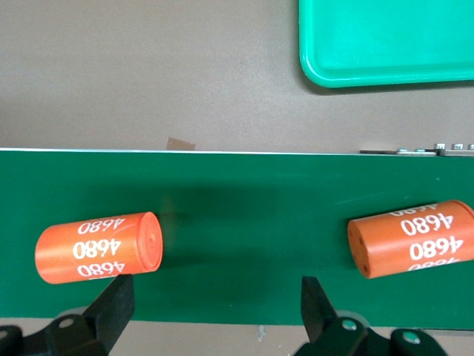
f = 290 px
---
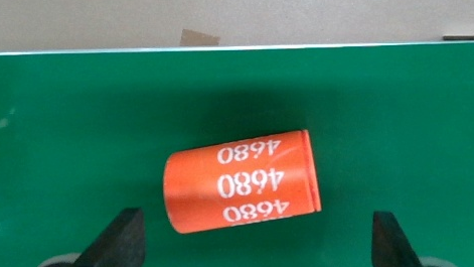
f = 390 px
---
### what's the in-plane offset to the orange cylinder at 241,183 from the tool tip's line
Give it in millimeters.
left by 12 mm; up by 3 mm

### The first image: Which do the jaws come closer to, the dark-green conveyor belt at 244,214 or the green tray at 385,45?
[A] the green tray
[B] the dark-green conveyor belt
B

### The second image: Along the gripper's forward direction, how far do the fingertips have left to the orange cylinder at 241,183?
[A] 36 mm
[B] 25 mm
A

